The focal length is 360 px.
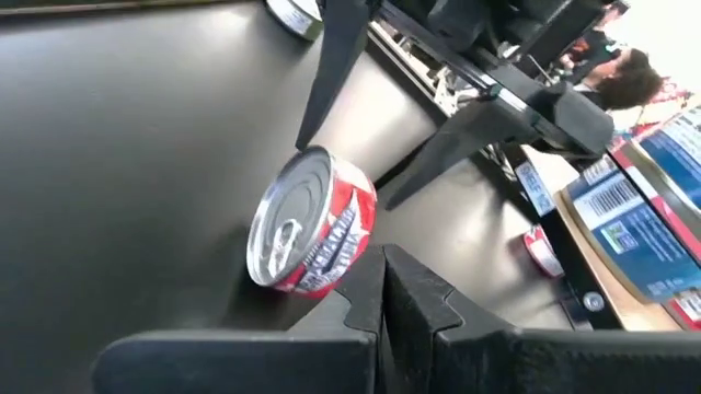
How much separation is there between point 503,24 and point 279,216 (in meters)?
0.144

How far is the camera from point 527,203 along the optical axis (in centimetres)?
70.9

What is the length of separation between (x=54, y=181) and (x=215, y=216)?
8.1 centimetres

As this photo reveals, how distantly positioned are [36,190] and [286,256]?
122 mm

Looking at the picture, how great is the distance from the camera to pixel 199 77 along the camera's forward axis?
0.287 meters

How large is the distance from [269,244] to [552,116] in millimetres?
152

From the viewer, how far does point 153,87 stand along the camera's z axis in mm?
249

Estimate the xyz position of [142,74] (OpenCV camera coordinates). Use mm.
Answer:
(-148, -89, 249)

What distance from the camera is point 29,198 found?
0.163 meters

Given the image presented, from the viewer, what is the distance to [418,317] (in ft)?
0.216

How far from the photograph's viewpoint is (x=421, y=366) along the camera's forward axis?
6.6 centimetres

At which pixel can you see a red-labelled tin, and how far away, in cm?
[312, 223], 16.3 cm

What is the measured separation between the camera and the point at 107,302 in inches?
6.30

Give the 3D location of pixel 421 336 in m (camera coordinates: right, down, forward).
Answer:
(0.013, 0.025, 0.065)

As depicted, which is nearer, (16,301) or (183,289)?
(16,301)

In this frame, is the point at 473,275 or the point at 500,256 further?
the point at 500,256

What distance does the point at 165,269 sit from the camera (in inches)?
7.28

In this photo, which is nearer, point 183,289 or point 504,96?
point 504,96
